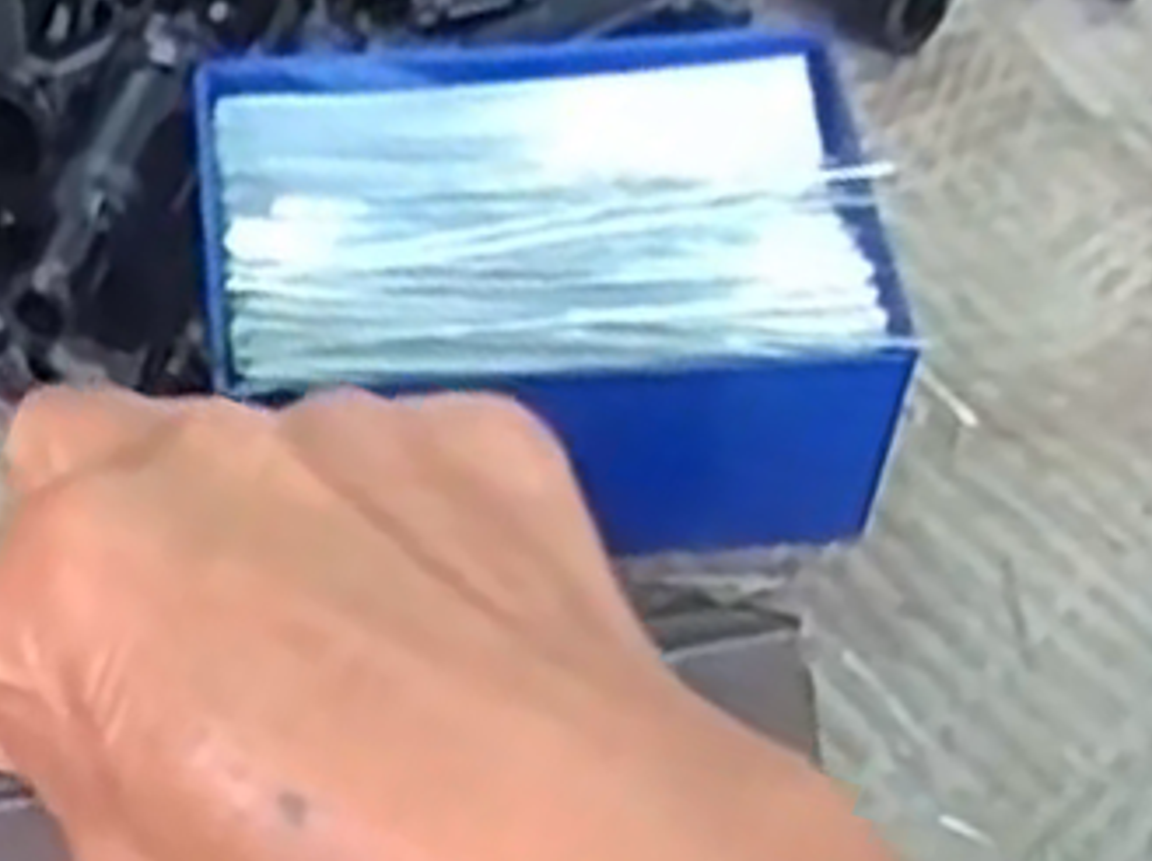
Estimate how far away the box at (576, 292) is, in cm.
38.5
